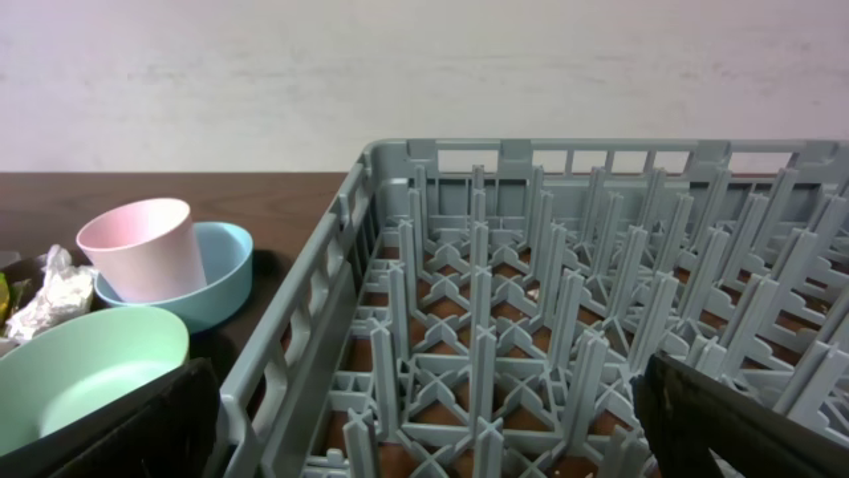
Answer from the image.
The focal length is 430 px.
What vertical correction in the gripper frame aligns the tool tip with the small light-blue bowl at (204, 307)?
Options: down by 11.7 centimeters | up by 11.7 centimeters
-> down by 11.7 centimeters
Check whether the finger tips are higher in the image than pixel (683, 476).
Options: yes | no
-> yes
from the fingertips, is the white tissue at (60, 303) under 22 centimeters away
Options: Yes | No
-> No
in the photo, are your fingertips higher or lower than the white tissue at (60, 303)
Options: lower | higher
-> lower
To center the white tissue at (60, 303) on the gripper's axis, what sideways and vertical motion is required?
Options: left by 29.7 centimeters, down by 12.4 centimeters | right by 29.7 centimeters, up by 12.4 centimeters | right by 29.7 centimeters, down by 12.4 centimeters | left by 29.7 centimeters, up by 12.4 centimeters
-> left by 29.7 centimeters, down by 12.4 centimeters
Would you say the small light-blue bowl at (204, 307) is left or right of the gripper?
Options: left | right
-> left
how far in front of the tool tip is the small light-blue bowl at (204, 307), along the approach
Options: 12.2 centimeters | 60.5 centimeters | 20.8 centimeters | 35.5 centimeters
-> 20.8 centimeters
